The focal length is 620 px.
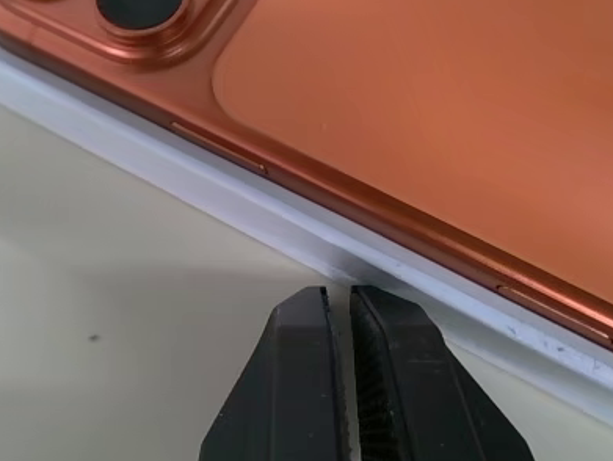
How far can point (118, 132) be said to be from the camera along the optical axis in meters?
0.10

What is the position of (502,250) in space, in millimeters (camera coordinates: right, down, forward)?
(27, 3, 87)

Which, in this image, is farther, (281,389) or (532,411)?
(532,411)

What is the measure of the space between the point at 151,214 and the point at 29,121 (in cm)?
3.2

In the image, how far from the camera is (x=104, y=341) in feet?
0.36

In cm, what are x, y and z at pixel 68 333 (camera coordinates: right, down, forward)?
(-4.3, 1.9, 10.9)

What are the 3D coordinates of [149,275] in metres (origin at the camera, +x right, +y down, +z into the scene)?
(-0.029, 0.008, 0.113)

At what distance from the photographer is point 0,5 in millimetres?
99

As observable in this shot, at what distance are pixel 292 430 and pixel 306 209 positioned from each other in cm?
3.8

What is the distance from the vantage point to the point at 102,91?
0.326ft

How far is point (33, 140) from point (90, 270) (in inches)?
1.19

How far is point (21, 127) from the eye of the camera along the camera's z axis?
0.12m

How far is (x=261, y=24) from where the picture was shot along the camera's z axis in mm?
98

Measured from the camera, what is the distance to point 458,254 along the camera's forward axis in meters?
0.09

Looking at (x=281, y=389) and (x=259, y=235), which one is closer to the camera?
(x=281, y=389)

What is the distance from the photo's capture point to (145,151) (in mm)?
102

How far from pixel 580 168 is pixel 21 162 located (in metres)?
0.10

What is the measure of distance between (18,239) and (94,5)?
0.153 ft

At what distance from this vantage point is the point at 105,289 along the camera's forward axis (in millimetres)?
112

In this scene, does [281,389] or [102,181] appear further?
[102,181]

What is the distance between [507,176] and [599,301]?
0.071 ft
